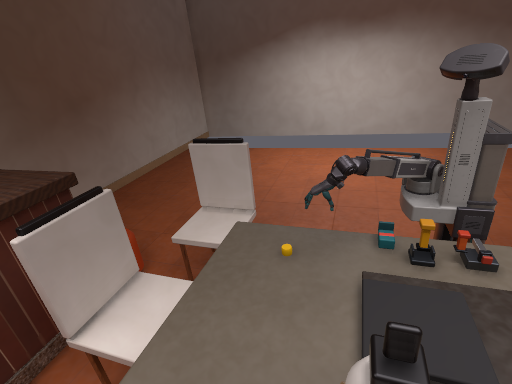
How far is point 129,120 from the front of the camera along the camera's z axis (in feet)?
15.202

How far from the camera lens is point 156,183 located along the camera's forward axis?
14.904ft

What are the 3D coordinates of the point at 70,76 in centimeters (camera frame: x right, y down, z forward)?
(-240.4, -149.7, 365.7)

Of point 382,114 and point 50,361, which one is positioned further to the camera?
point 382,114

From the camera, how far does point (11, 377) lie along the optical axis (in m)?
1.635

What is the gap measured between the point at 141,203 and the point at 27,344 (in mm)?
2337

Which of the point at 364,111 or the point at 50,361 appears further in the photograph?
the point at 364,111

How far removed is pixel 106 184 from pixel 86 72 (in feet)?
5.176

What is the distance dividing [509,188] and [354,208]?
5.990 feet

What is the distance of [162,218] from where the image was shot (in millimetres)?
3452

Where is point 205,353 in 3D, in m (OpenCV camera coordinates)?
(-0.174, 0.558, 0.975)

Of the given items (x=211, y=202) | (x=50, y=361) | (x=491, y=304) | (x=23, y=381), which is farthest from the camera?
(x=211, y=202)

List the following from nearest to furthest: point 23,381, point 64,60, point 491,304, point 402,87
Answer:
point 491,304, point 23,381, point 64,60, point 402,87

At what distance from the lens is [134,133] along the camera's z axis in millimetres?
4752

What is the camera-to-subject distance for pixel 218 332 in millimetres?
1045

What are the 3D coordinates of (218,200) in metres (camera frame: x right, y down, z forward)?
(-0.326, 0.074, 2.456)

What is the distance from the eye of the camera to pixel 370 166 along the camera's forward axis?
3.977ft

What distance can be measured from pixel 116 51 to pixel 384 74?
4.667 m

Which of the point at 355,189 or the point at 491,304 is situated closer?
the point at 491,304

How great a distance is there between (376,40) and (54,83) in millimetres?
5156

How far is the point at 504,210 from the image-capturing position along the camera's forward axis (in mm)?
2870

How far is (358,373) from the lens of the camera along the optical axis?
0.610 metres

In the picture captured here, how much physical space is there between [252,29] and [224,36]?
2.091 feet
